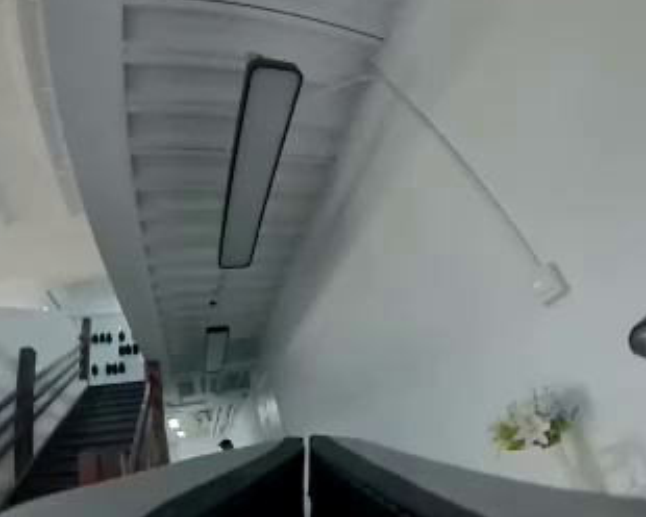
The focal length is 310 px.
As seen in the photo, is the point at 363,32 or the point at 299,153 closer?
the point at 363,32

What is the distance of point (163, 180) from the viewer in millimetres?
1621

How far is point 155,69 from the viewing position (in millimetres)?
1161

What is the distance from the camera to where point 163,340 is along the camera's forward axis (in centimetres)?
298.0

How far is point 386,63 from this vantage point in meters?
1.374

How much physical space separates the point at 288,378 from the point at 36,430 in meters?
2.861

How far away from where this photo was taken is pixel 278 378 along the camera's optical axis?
10.375 ft

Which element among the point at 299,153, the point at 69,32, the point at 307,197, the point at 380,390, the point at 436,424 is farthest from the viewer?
the point at 307,197

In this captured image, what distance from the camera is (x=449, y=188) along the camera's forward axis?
1.104 metres

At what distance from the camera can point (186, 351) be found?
3.523 m

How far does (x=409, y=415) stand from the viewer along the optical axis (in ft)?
4.293

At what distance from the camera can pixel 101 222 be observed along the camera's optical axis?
1.436 m

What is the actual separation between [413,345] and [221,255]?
3.679 ft

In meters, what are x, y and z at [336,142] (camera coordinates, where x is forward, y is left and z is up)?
(1.799, -0.080, 0.677)

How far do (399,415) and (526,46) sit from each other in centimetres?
154.0

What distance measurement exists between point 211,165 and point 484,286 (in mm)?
1458

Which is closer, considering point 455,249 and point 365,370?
point 455,249

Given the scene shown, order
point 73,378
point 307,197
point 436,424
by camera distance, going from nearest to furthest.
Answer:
1. point 436,424
2. point 307,197
3. point 73,378

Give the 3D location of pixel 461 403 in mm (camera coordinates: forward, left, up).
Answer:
(1045, -518, -531)

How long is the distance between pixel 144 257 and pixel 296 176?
115.9cm

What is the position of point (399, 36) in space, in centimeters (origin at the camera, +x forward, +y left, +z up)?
(127.3, -34.6, 101.3)

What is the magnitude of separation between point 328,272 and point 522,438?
1506 millimetres
